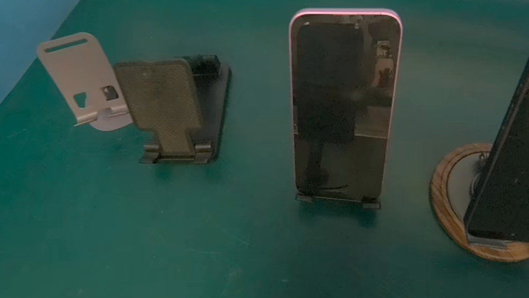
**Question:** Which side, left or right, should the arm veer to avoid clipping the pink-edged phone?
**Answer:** left

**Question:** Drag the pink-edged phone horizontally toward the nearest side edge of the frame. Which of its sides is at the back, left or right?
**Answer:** left

